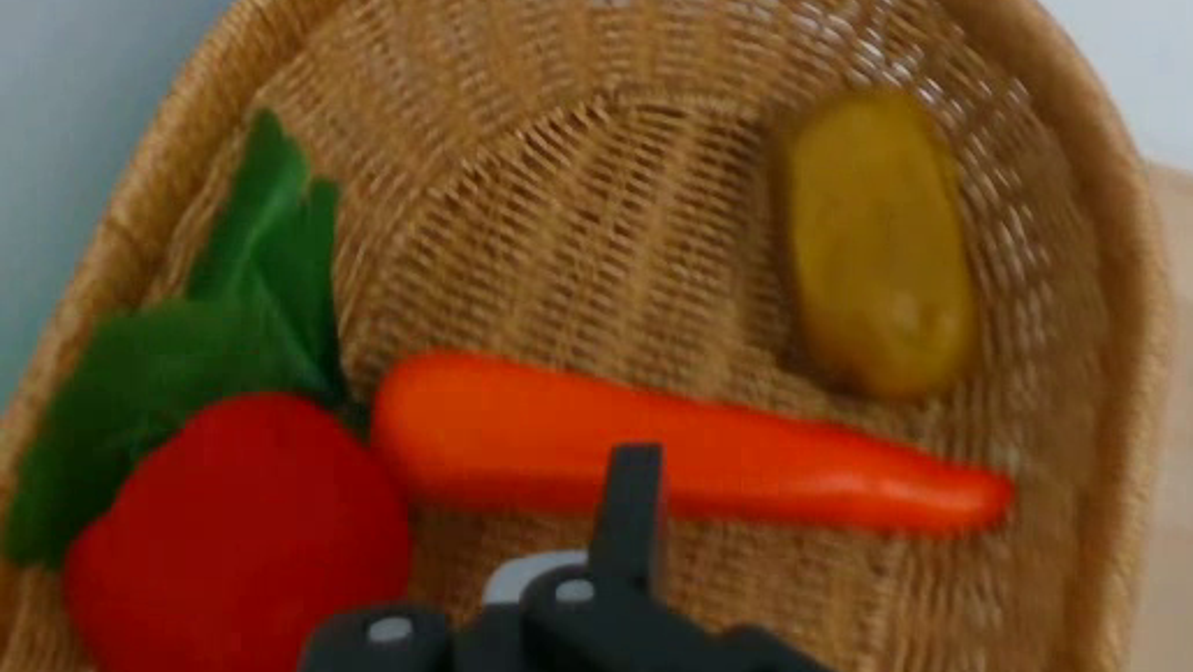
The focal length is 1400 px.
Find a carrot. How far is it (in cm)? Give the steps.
Location: (696, 450)
Edges: (373, 411), (982, 530)
Apparent size = √((982 - 373)² + (530 - 411)²) = 621 px
True size ≈ 16.8 cm
Depth = focal length · true size / apparent size = 1400 · 16.8 / 621 = 37.9 cm
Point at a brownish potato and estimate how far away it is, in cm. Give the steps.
Location: (876, 244)
Edges: (852, 91), (901, 402)
Apparent size = √((901 - 852)² + (402 - 91)²) = 315 px
True size ≈ 9.1 cm
Depth = focal length · true size / apparent size = 1400 · 9.1 / 315 = 40.4 cm
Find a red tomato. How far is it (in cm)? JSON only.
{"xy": [223, 561], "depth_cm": 32.8}
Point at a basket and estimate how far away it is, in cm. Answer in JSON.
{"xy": [580, 19], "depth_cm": 44.2}
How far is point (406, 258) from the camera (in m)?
0.423
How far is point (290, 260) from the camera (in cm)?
38.9
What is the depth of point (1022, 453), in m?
0.385
